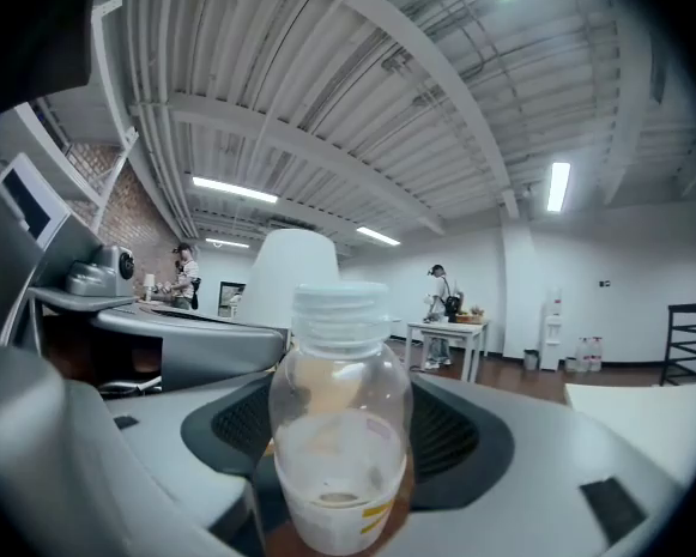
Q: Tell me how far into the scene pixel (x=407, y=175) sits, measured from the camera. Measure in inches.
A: 98.4 in.
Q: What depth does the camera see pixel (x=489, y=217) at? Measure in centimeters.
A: Its depth is about 300.6 cm.
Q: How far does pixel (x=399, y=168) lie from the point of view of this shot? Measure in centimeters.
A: I'd estimate 237.0 cm.
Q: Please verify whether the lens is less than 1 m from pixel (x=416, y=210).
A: no
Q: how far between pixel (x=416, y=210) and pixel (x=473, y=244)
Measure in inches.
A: It's about 57.0 in.
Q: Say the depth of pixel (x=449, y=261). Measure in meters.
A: I'd estimate 3.628 m.
